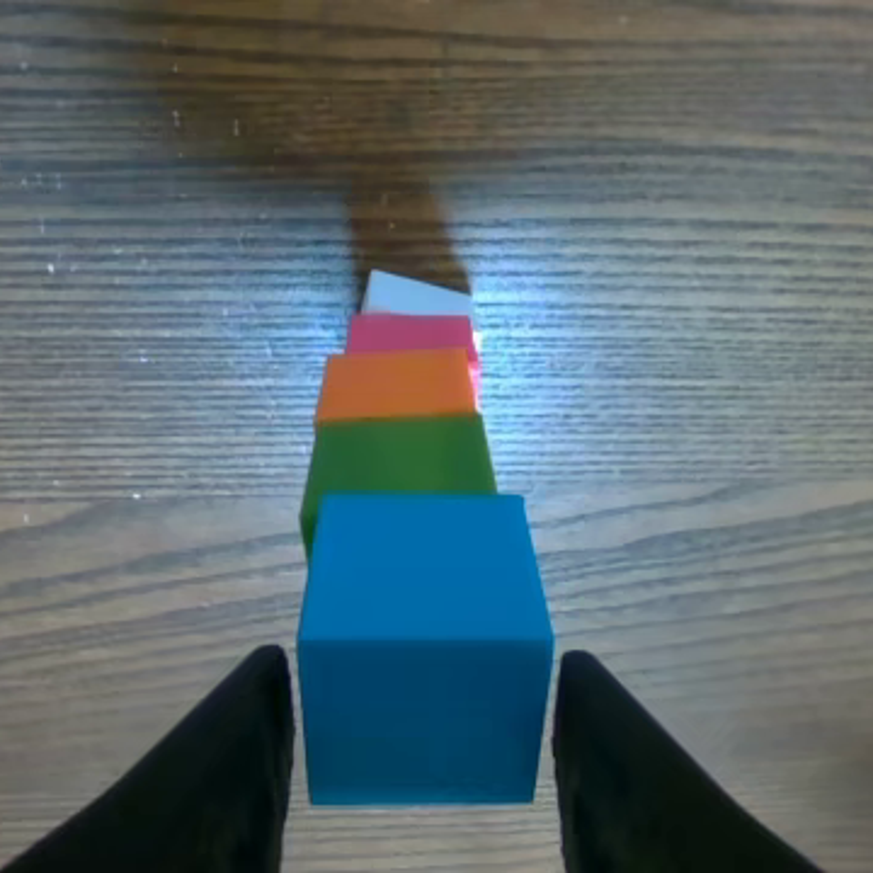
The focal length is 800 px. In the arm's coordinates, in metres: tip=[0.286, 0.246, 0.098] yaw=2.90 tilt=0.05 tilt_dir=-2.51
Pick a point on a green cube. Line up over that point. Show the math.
Green cube: at (398, 457)
Where the gripper would land: (428, 688)
Error right in the image: about -0.005 m
Error up in the image: about 0.018 m
Image right, in the arm's axes = (cos(yaw), sin(yaw)) = (cos(2.90), sin(2.90)) = (-0.971, 0.239)
Image up, in the arm's axes = (-sin(yaw), cos(yaw)) = (-0.239, -0.971)
Move = error right * image right + error up * image up = -0.005 * (-0.971, 0.239) + 0.018 * (-0.239, -0.971) = (0.001, -0.019) m
Target = tip + move = (0.286, 0.246) + (0.001, -0.019) = (0.287, 0.227) m
Length of the move = sqrt(0.001^2 + (-0.019)^2) = 0.019 m
Lined up before moving (within 0.02 m)? 0.019 < 0.02, so yes
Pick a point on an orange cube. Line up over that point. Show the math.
Orange cube: at (396, 384)
Where the gripper would land: (428, 688)
Error right in the image: about -0.005 m
Error up in the image: about 0.023 m
Image right, in the arm's axes = (cos(yaw), sin(yaw)) = (cos(2.90), sin(2.90)) = (-0.971, 0.239)
Image up, in the arm's axes = (-sin(yaw), cos(yaw)) = (-0.239, -0.971)
Move = error right * image right + error up * image up = -0.005 * (-0.971, 0.239) + 0.023 * (-0.239, -0.971) = (-0.001, -0.024) m
Target = tip + move = (0.286, 0.246) + (-0.001, -0.024) = (0.285, 0.222) m
Length of the move = sqrt((-0.001)^2 + (-0.024)^2) = 0.024 m
Lined up before moving (within 0.02 m)? 0.024 >= 0.02, so no
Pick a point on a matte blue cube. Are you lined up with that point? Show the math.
Matte blue cube: at (423, 643)
Where the gripper would land: (428, 688)
Error right in the image: about -0.001 m
Error up in the image: about 0.018 m
Image right, in the arm's axes = (cos(yaw), sin(yaw)) = (cos(2.90), sin(2.90)) = (-0.971, 0.239)
Image up, in the arm's axes = (-sin(yaw), cos(yaw)) = (-0.239, -0.971)
Move = error right * image right + error up * image up = -0.001 * (-0.971, 0.239) + 0.018 * (-0.239, -0.971) = (-0.003, -0.018) m
Target = tip + move = (0.286, 0.246) + (-0.003, -0.018) = (0.283, 0.228) m
Length of the move = sqrt((-0.003)^2 + (-0.018)^2) = 0.018 m
Lined up (within 0.02 m)? 0.018 < 0.02, so yes
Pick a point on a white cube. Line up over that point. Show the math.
White cube: at (415, 294)
Where the gripper would land: (428, 688)
Error right in the image: about -0.002 m
Error up in the image: about 0.020 m
Image right, in the arm's axes = (cos(yaw), sin(yaw)) = (cos(2.90), sin(2.90)) = (-0.971, 0.239)
Image up, in the arm's axes = (-sin(yaw), cos(yaw)) = (-0.239, -0.971)
Move = error right * image right + error up * image up = -0.002 * (-0.971, 0.239) + 0.020 * (-0.239, -0.971) = (-0.003, -0.020) m
Target = tip + move = (0.286, 0.246) + (-0.003, -0.020) = (0.283, 0.226) m
Length of the move = sqrt((-0.003)^2 + (-0.020)^2) = 0.02022 m
Lined up before moving (within 0.02 m)? 0.02022 >= 0.02, so no
